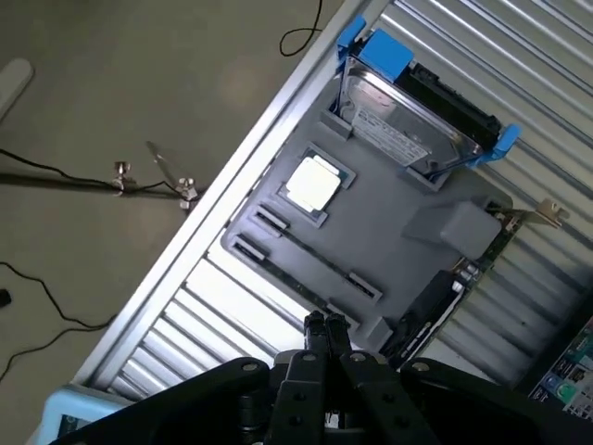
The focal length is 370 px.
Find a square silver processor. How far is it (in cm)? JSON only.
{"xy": [313, 183], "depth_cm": 34.6}
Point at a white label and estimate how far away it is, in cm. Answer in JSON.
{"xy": [384, 130], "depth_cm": 27.3}
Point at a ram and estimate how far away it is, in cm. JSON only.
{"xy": [315, 252], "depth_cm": 35.7}
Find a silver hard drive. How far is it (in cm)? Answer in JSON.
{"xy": [408, 116], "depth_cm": 22.2}
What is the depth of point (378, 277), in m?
0.355
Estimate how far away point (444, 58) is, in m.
0.360
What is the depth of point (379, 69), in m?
0.205
